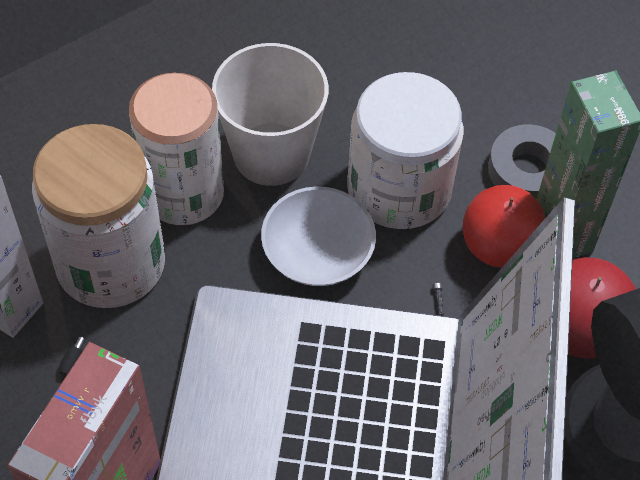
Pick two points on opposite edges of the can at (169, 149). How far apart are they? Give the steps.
Physical size ≈ 6.0 cm
Edges: (143, 152), (220, 145)
Apparent size = √((220 − 143)² + (152 − 145)²) = 77 px
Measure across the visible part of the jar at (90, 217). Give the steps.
Physical size ≈ 8.4 cm
Edges: (43, 230), (156, 201)
Apparent size = √((156 − 43)² + (230 − 201)²) = 117 px
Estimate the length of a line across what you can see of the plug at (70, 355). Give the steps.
Physical size ≈ 3.2 cm
Edges: (60, 372), (82, 338)
Apparent size = √((82 − 60)² + (372 − 338)²) = 40 px
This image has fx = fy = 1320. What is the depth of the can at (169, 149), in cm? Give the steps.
Depth = focal length × physical size / apparent size = 1320 × 6.0 / 77 = 102.9 cm
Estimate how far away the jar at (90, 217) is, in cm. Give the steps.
Depth = focal length × physical size / apparent size = 1320 × 8.4 / 117 = 94.8 cm
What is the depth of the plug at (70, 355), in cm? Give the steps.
Depth = focal length × physical size / apparent size = 1320 × 3.2 / 40 = 105.6 cm
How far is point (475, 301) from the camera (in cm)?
99.0
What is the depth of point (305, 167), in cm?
110.1
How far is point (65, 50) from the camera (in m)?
1.163
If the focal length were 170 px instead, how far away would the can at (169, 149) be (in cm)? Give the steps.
Depth = focal length × physical size / apparent size = 170 × 6.0 / 77 = 13.2 cm
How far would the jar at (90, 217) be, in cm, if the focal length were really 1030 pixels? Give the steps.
Depth = focal length × physical size / apparent size = 1030 × 8.4 / 117 = 73.9 cm
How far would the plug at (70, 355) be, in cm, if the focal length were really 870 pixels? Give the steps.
Depth = focal length × physical size / apparent size = 870 × 3.2 / 40 = 69.6 cm
